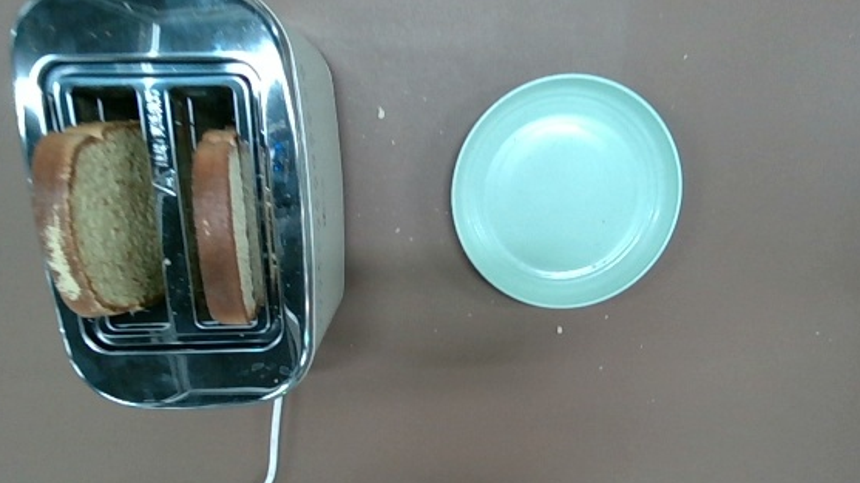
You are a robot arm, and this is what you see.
Operator: If only the left half of the picture were blacked out, would the toaster be mostly blacked out too?
Robot: yes
Operator: To tow the toaster toward the nearer side edge of the picture, do you pull it right?
Robot: no
